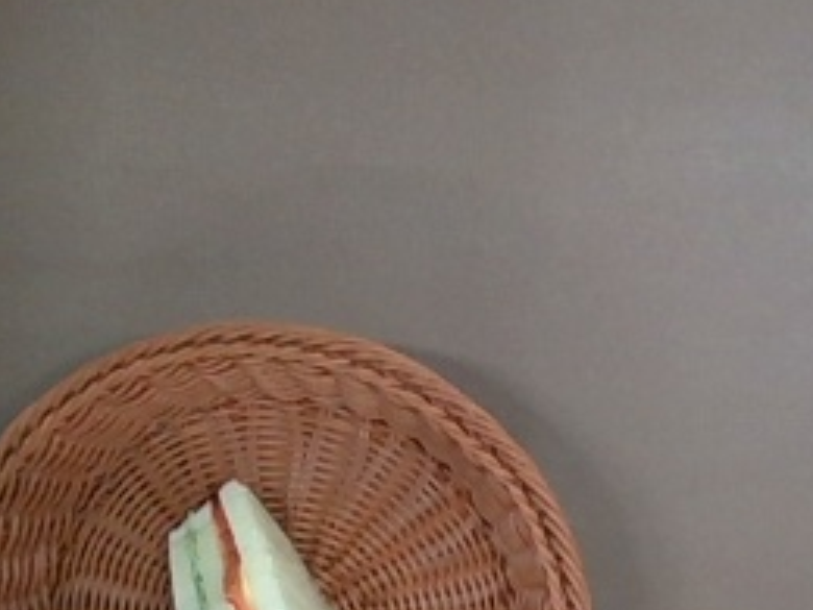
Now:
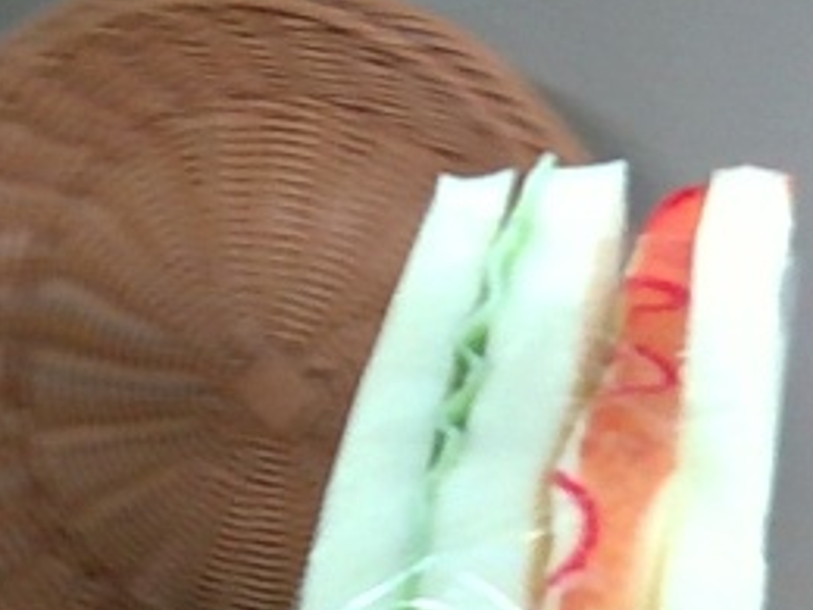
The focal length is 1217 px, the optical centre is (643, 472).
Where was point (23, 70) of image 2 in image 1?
[44, 436]
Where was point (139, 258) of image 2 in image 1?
[148, 548]
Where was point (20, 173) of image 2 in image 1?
[45, 508]
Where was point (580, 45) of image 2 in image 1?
[462, 319]
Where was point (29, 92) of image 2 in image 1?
[49, 449]
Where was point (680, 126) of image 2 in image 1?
[550, 364]
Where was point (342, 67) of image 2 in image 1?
[293, 381]
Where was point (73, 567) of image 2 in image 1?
out of view
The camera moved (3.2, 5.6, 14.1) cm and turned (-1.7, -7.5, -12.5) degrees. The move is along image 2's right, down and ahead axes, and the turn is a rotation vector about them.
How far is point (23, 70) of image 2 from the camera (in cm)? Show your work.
In image 1: (44, 436)
Lens distortion: small
Corrected for the turn = (44, 436) rotated by (1.7, 7.5, 12.5) degrees = (253, 297)
Shift in x = 253 - 23 = 230 px
Pixels from centre = 253 - 643 = -390 px
Depth = (focal length × move right - pixels from centre × move ahead) / shift = (1217 × 3.2 - (-390) × 14.1) / 230 = (3894.4 - (-5499)) / 230 = 9393.4 / 230 = 40.8 cm
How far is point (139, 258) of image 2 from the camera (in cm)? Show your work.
In image 1: (148, 548)
Lens distortion: small
Corrected for the turn = (148, 548) rotated by (1.7, 7.5, 12.5) degrees = (324, 422)
Shift in x = 324 - 139 = 185 px
Pixels from centre = 324 - 643 = -319 px
Depth = (focal length × move right - pixels from centre × move ahead) / shift = (1217 × 3.2 - (-319) × 14.1) / 185 = (3894.4 - (-4497.9)) / 185 = 8392.3 / 185 = 45.4 cm
